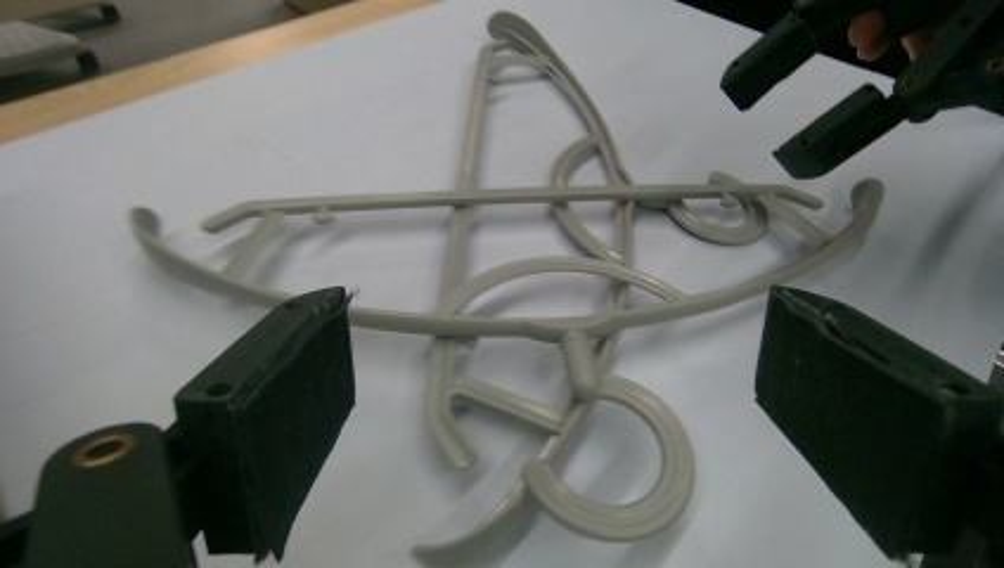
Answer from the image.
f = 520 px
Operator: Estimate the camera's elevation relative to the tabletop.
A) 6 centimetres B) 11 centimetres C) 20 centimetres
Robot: C
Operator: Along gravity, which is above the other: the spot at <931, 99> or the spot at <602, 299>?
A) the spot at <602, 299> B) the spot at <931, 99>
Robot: B
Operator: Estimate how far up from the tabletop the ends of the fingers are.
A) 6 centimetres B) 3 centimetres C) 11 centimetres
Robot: C
